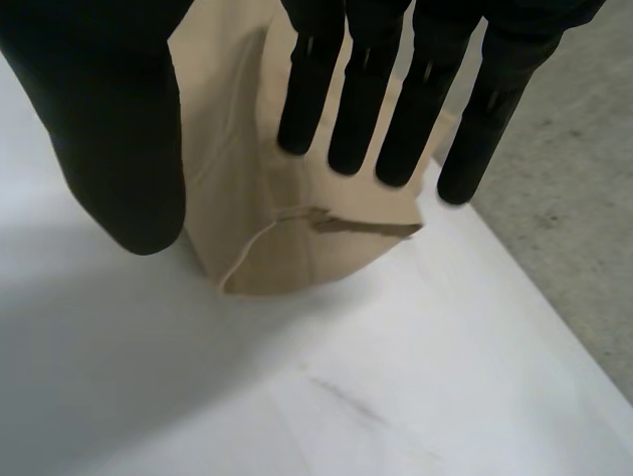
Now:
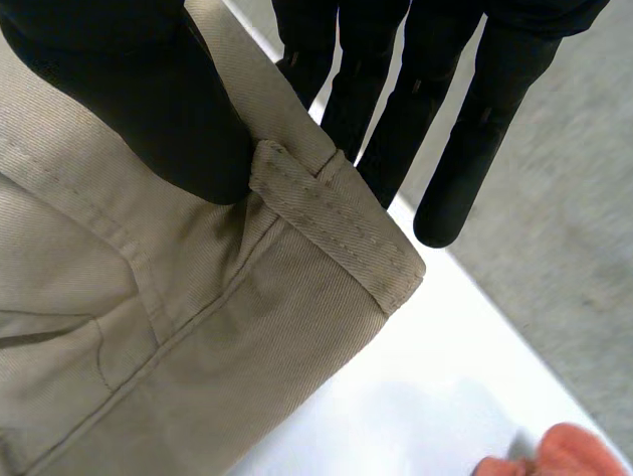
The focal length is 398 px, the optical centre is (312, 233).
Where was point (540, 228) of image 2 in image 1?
[631, 243]
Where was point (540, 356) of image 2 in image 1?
[618, 388]
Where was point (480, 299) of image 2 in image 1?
[556, 317]
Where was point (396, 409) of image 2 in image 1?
[546, 433]
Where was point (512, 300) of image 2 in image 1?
[589, 322]
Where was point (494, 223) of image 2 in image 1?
[575, 235]
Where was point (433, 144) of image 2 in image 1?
[510, 144]
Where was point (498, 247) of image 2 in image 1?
[578, 261]
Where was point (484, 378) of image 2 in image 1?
[594, 406]
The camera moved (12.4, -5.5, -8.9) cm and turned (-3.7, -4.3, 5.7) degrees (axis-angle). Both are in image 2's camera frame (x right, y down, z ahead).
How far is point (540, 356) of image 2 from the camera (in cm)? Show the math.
Same point in image 1: (618, 388)
Lens distortion: small
With the camera's turn undone = (618, 388) rotated by (3.7, 4.3, -5.7) degrees = (675, 334)
Shift in x = 675 − 540 = 135 px
Pixels from centre = 675 − 312 = 363 px
Depth = (focal length × move right − pixels from centre × move ahead) / shift = (398 × 12.4 − 363 × (-8.9)) / 135 = (4935.2 − (-3230.7)) / 135 = 8165.9 / 135 = 60.5 cm
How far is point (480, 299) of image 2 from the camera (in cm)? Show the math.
Same point in image 1: (556, 317)
Lens distortion: small
With the camera's turn undone = (556, 317) rotated by (3.7, 4.3, -5.7) degrees = (603, 267)
Shift in x = 603 − 480 = 123 px
Pixels from centre = 603 − 312 = 291 px
Depth = (focal length × move right − pixels from centre × move ahead) / shift = (398 × 12.4 − 291 × (-8.9)) / 123 = (4935.2 − (-2589.9)) / 123 = 7525.1 / 123 = 61.2 cm
